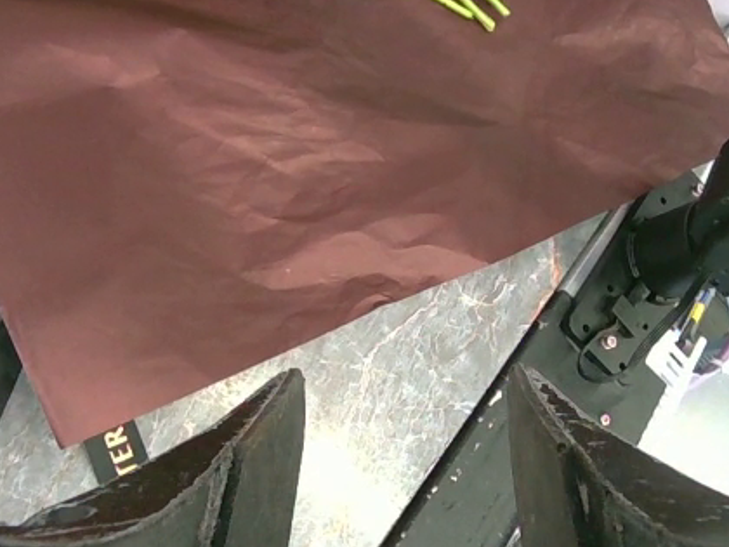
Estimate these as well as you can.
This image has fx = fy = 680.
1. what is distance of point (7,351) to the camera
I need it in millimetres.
330 mm.
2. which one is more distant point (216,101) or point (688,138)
Point (688,138) is farther.
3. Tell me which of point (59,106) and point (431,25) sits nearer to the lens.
Point (59,106), by the look of it.
